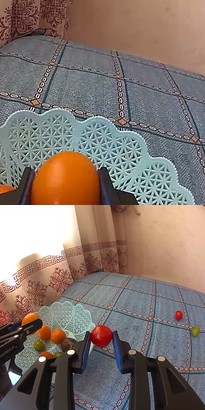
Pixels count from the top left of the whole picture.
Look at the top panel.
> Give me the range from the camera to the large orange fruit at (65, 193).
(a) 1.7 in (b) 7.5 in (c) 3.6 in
c
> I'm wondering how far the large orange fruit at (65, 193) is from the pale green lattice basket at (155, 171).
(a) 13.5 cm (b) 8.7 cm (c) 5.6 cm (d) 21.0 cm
a
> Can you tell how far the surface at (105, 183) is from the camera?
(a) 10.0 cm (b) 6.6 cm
a
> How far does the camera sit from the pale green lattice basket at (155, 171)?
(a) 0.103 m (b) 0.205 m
b
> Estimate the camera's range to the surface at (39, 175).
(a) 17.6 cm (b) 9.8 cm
b
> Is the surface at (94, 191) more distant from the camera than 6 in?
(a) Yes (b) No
b
